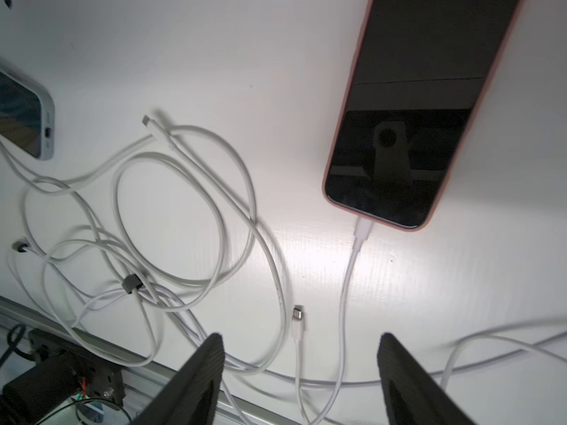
wrist cam: the phone at 429,45 above or below the jaws' center line, how far
=> Looking through the wrist camera, the vertical separation between the gripper's forward line and the phone at 429,45 is 0.105 m up.
Relative to the gripper, is the phone at 429,45 on the left?
=> Nope
How much more must the gripper move forward for its fingers to be level with the phone at 429,45?
=> For the fingertips to be even with the phone at 429,45, the arm must advance 0.096 m.
